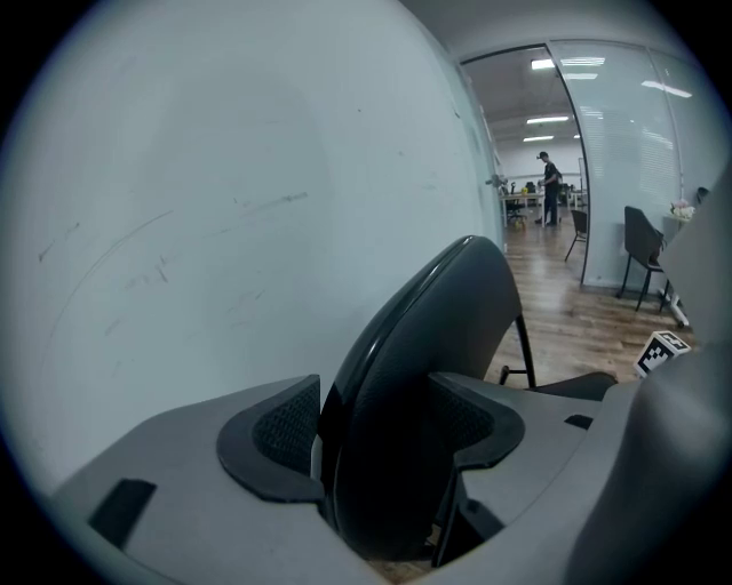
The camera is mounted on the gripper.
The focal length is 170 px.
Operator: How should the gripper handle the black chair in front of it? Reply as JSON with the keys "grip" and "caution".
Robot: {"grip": "Close the jaws evenly on both sides of the backrest and hold it firmly.", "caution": "Move slowly so the chair doesn't tip or scrape the wall."}
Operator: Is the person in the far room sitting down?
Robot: No, the person is standing.
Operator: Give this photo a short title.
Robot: Gripper at a chair in an office
Operator: depth from camera for the curved backrest near [435, 322]
No need to be exact.
Robot: Roughly 4 inches
Operator: How far into the scene is pixel [243, 379], counting from the camera? No need to be exact.
Robot: Roughly 6 inches
Operator: In terms of distance from the camera, does pixel [379, 361] exceed pixel [259, 222]? True or false?
Robot: False
Operator: Estimate how far from the lens pixel [443, 154] is. No need to be exact.
Robot: Roughly 19 inches
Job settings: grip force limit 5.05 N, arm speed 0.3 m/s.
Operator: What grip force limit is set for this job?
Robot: The grip force limit is 5.05 N.
